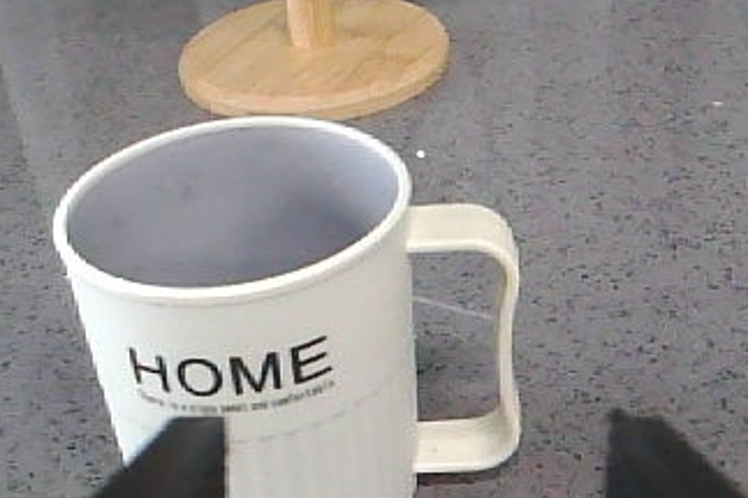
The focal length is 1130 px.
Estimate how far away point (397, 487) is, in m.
0.29
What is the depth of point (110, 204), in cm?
28.2
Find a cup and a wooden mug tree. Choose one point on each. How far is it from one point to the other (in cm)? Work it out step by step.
Cup: at (237, 251), depth: about 31.5 cm
Wooden mug tree: at (318, 52), depth: about 54.0 cm
Gap in the image plane: about 9.0 cm
Depth gap = 54.0 - 31.5 = 22.5 cm
Straight-line distance = sqrt(gap in the image plane^2 + depth gap^2) = sqrt(9.0^2 + 22.5^2) = 24.2 cm
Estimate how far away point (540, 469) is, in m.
0.32
